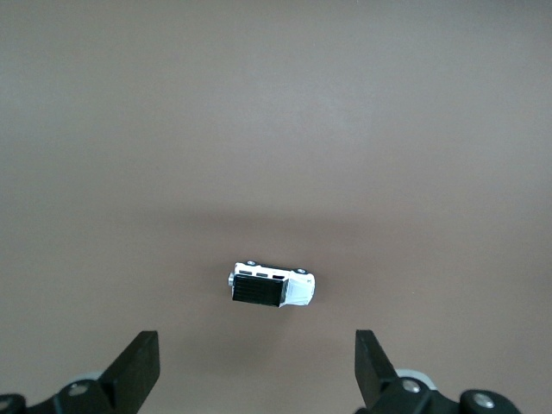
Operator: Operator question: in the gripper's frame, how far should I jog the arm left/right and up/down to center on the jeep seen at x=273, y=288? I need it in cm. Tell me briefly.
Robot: Move 0.3 cm right and 8.0 cm down.
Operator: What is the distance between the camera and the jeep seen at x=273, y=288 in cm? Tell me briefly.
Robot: 48.9 cm.
